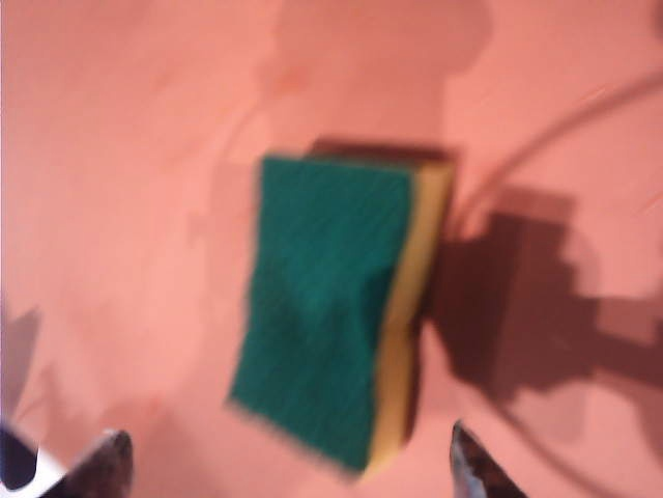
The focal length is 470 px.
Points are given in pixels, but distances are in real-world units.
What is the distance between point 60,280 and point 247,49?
246mm

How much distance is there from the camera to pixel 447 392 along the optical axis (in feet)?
0.593

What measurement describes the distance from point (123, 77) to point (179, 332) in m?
0.174

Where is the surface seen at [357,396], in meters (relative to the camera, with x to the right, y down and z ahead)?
(0.007, 0.052, 0.165)

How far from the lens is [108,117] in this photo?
12.85 inches

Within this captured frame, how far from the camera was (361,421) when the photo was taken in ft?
0.540

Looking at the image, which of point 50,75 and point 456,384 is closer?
point 456,384

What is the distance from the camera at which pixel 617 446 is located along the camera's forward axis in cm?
14.7

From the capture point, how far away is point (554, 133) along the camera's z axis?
0.159 meters

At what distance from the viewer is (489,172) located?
0.562ft

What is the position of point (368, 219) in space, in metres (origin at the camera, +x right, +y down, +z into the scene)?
(0.011, -0.010, 0.164)

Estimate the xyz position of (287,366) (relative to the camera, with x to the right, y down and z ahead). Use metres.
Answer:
(-0.020, 0.047, 0.185)

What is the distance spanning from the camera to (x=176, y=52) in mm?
281

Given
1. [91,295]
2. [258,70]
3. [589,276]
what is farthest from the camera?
[91,295]

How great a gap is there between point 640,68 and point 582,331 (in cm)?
8.3

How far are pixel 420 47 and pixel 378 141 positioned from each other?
0.130 ft

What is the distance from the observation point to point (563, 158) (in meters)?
0.157

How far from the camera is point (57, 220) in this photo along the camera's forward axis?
0.373 metres

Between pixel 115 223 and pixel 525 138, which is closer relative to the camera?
pixel 525 138

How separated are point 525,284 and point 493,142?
5.2cm

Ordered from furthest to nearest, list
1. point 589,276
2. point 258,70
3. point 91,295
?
point 91,295, point 258,70, point 589,276

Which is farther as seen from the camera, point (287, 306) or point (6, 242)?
point (6, 242)

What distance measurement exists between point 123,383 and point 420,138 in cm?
25.6
